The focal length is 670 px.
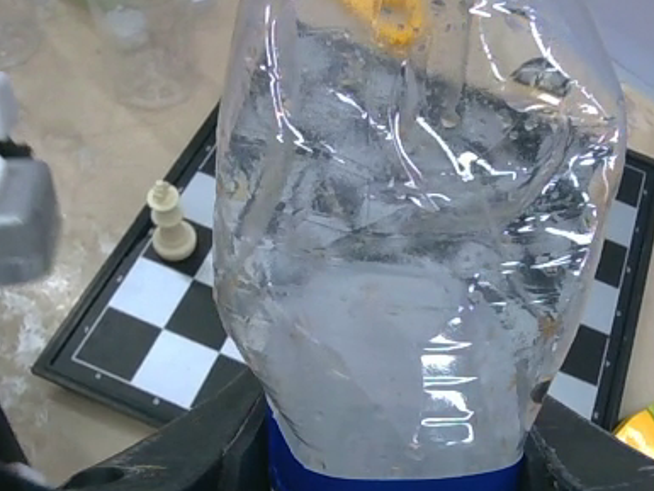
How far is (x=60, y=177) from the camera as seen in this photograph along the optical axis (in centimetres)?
46.4

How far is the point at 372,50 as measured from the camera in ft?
0.236

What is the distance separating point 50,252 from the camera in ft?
0.716

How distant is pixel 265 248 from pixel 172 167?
0.389 metres

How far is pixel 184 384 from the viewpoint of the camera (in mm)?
375

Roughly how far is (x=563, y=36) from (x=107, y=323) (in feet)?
1.169

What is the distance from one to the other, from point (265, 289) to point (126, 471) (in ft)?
0.086

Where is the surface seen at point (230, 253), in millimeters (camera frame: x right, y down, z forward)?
(-11, 1, 77)

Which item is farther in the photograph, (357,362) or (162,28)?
(162,28)

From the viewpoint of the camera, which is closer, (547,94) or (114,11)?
(547,94)

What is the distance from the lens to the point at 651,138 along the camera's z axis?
51.8 cm

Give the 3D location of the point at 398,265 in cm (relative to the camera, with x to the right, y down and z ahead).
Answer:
(0.8, 0.2, 7.1)

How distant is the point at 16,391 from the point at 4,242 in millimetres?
218

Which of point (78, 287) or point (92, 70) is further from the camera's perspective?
point (92, 70)

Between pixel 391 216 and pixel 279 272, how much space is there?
0.014 metres

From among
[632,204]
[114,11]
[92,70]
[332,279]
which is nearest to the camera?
[332,279]

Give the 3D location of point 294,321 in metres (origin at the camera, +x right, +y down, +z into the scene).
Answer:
(-0.003, 0.008, 0.074)

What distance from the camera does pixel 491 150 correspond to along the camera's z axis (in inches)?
2.82

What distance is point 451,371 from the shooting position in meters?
0.072

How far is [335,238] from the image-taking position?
0.235 feet

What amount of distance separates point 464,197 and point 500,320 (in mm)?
14

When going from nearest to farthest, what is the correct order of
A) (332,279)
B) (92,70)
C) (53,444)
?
(332,279) < (53,444) < (92,70)

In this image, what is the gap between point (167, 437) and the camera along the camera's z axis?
0.300ft
